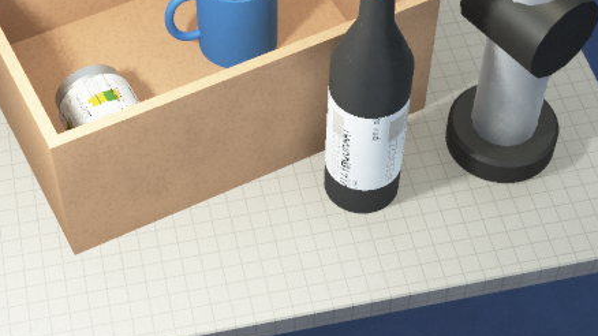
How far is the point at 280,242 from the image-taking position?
1.232 m

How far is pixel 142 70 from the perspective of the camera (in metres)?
1.360

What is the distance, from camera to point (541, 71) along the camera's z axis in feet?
3.755

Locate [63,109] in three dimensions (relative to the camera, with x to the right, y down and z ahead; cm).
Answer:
(-23.6, -5.8, 125.2)

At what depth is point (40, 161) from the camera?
118.6 cm

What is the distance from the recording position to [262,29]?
132.7cm

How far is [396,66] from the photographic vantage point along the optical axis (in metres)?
1.099

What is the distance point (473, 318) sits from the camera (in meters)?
1.889

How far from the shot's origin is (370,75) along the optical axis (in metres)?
1.097

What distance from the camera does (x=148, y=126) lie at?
1127 millimetres
